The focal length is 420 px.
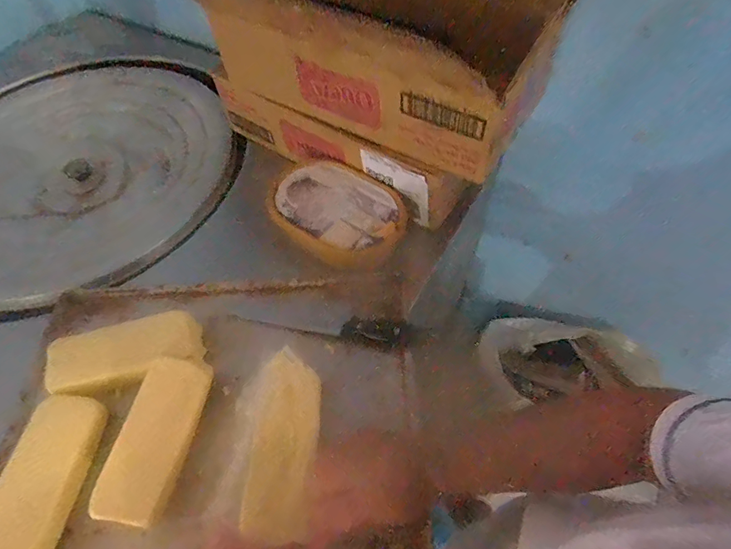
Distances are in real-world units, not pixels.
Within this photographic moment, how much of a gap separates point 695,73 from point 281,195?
0.44 meters

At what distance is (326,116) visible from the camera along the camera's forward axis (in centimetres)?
55.6

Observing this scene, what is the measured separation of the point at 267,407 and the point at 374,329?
14.6 centimetres

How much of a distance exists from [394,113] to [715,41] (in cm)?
34.0

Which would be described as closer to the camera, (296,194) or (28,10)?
(296,194)

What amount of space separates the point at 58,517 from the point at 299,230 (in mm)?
381

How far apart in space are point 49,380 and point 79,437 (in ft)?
0.25

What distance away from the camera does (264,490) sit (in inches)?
15.63

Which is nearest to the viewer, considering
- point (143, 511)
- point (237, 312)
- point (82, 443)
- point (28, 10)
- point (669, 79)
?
point (669, 79)

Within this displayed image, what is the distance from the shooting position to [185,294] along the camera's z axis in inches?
21.41

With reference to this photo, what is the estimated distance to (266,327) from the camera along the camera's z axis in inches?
20.61

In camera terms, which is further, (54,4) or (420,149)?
(54,4)

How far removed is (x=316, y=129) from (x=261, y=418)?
380 mm

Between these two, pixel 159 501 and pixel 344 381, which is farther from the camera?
pixel 344 381

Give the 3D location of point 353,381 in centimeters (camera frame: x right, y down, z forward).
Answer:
(-1.4, 12.2, 48.6)

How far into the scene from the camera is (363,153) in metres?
0.55

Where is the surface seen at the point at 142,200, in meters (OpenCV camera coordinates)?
(-0.359, -0.119, 0.683)

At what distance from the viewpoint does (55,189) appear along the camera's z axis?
28.38 inches

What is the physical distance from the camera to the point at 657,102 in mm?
244

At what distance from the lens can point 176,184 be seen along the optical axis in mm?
693

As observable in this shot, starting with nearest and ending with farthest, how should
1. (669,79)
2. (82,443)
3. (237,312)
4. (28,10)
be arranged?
(669,79)
(82,443)
(237,312)
(28,10)

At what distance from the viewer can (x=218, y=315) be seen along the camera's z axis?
53.5 centimetres

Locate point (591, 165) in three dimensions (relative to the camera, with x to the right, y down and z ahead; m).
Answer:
(0.172, -0.084, 0.324)
